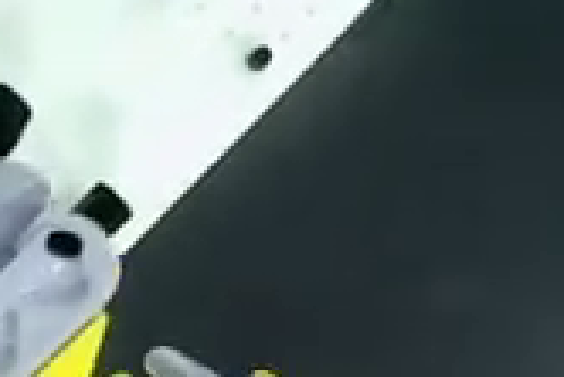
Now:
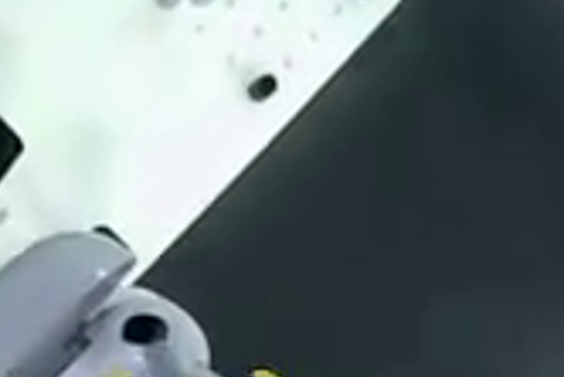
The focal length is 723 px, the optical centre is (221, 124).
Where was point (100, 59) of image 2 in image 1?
[108, 35]
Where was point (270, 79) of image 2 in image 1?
[265, 51]
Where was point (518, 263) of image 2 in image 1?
[522, 230]
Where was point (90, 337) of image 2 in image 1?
[16, 254]
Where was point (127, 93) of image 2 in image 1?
[133, 66]
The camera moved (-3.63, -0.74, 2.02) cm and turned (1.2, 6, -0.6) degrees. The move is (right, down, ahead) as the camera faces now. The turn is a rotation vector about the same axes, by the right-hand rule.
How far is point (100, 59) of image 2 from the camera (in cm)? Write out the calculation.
Same point in image 1: (108, 35)
Lens distortion: small
Without the rotation = (108, 35) rotated by (-1.2, -6, 0.6) degrees = (30, 47)
Parallax in x = 30 - 100 = -70 px
Pixels from centre = 30 - 221 = -191 px
Depth = (focal length · move right - pixels from centre · move ahead) / parallax = (723 · (-3.63) - (-191) · 2.02) / (-70) = (-2624.49 - (-385.82)) / (-70) = -2238.67 / (-70) = 32.0 cm
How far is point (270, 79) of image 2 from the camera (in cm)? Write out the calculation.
Same point in image 1: (265, 51)
Lens distortion: small
Without the rotation = (265, 51) rotated by (-1.2, -6, 0.6) degrees = (190, 66)
Parallax in x = 190 - 270 = -80 px
Pixels from centre = 190 - 221 = -31 px
Depth = (focal length · move right - pixels from centre · move ahead) / parallax = (723 · (-3.63) - (-31) · 2.02) / (-80) = (-2624.49 - (-62.62)) / (-80) = -2561.87 / (-80) = 32.0 cm
